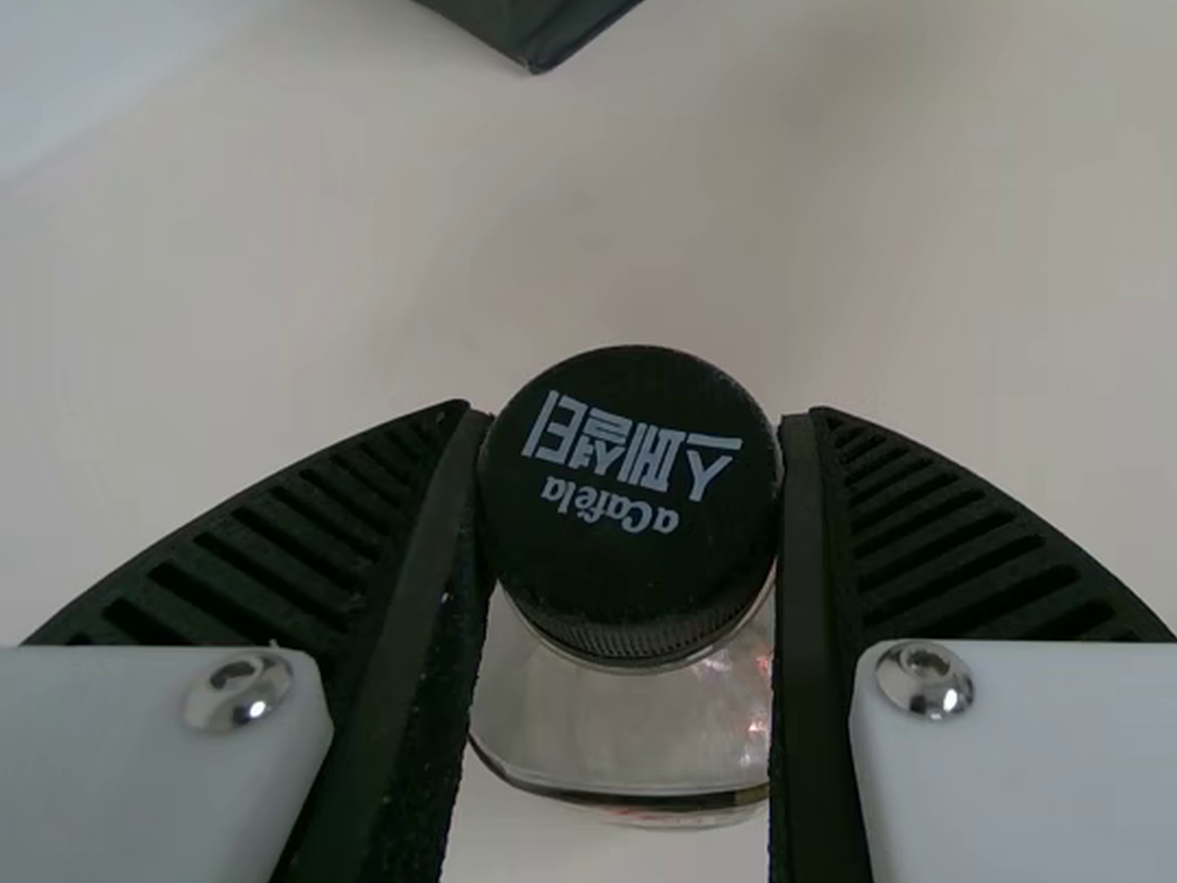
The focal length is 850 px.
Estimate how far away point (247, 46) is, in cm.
42.6
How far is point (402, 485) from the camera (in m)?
0.10
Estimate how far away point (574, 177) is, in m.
0.39
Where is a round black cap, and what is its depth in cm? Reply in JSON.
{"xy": [633, 461], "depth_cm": 11.0}
